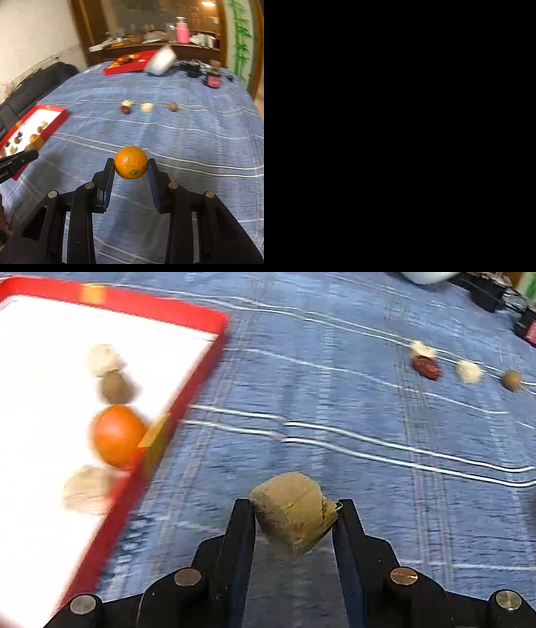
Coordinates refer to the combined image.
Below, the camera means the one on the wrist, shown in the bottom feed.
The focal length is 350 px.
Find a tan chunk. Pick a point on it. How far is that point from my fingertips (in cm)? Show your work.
Where the fingertips would meet: pixel (285, 512), depth ~ 13.1 cm
Tan chunk: pixel (293, 519), depth ~ 10.5 cm
Ahead = object depth - fingertip depth = 10.5 - 13.1 = -2.6 cm
Right of the fingertips ~ 0.3 cm
Down from the fingertips ~ -0.5 cm
Straight-line distance = sqrt(ahead**2 + right**2 + down**2) = sqrt((-2.6)**2 + 0.3**2 + (-0.5)**2) = 2.7 cm
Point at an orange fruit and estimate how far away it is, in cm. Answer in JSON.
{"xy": [118, 435], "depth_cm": 15.9}
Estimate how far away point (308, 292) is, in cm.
36.0
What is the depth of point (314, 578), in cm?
15.7
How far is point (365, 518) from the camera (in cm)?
18.6
